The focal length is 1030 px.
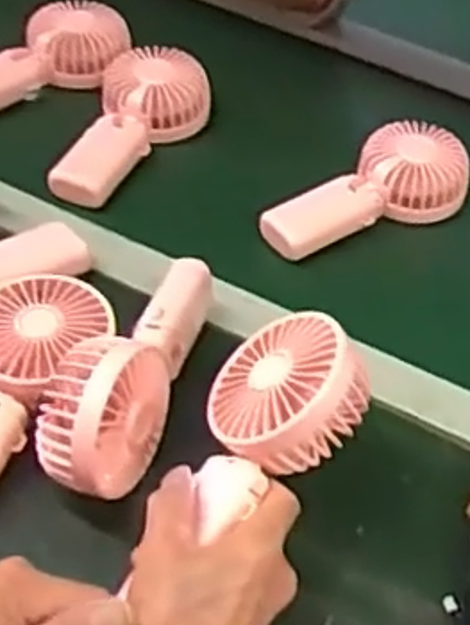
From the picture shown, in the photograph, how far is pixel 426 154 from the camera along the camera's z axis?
2.638ft

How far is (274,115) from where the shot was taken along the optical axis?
3.108ft

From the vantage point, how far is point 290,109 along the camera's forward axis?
3.101 ft

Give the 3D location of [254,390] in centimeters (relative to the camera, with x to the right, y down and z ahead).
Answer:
(1.1, 4.1, 55.0)

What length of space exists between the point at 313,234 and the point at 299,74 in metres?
0.270

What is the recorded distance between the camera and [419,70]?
0.952m

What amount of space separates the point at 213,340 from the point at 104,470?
0.155m

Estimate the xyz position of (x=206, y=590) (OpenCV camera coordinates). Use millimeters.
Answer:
(-13, 130, 483)

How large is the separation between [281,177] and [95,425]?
420mm

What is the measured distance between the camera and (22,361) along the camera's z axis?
619 mm

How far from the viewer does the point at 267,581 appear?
50.2 cm

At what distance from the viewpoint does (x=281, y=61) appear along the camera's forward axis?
98.3 cm

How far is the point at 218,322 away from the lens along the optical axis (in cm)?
70.6

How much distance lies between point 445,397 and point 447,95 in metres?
0.384

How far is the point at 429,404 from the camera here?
65.2 cm

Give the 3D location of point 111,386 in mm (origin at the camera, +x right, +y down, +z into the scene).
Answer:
(-64, 39, 550)

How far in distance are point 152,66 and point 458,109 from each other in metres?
0.283
